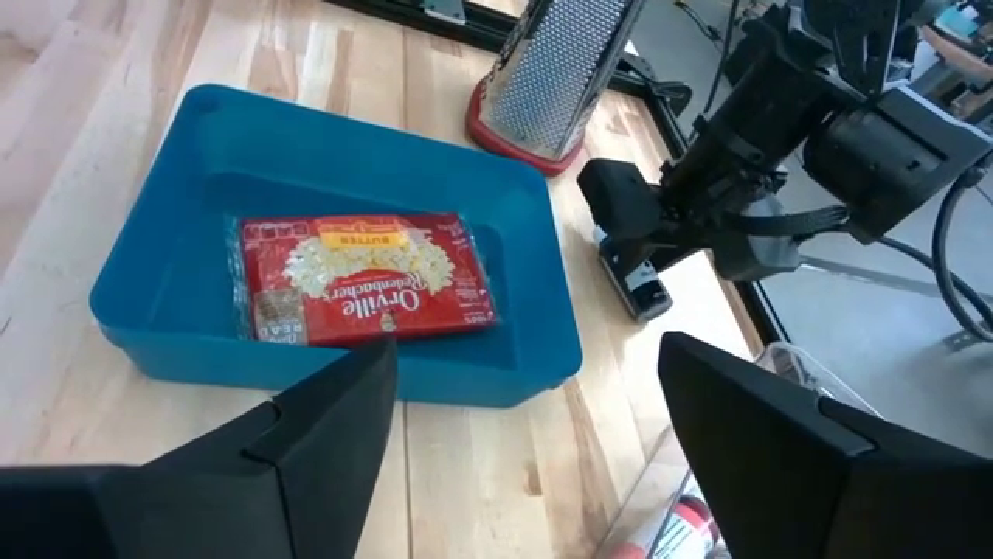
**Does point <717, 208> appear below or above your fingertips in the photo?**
Above

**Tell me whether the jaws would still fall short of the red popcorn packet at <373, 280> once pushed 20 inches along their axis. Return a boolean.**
False

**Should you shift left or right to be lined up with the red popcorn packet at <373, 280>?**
left

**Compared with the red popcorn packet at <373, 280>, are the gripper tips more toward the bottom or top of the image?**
Bottom

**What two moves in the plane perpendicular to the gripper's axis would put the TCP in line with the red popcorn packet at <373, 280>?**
Left 3.7 inches, down 2.6 inches

